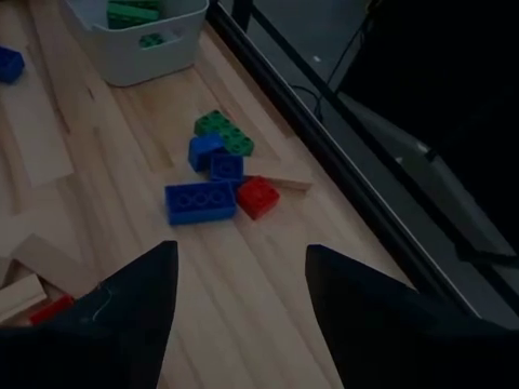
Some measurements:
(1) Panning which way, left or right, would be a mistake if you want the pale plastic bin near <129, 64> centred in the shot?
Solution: Right
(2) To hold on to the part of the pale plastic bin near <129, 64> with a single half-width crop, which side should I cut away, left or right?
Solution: Right
